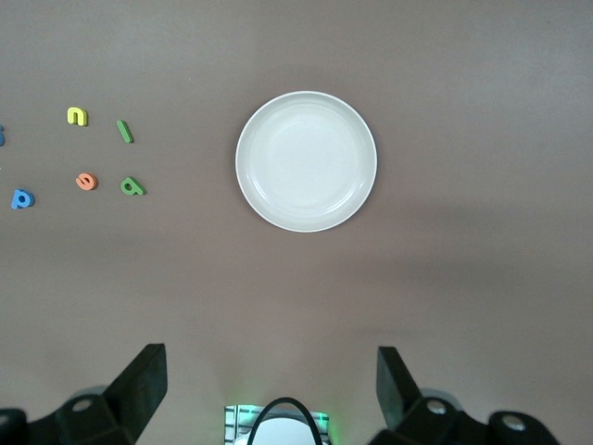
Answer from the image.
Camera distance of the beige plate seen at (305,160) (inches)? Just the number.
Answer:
20.5
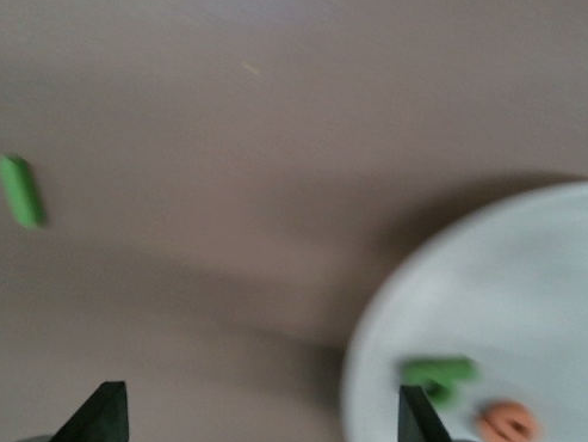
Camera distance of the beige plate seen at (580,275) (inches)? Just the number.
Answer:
7.8
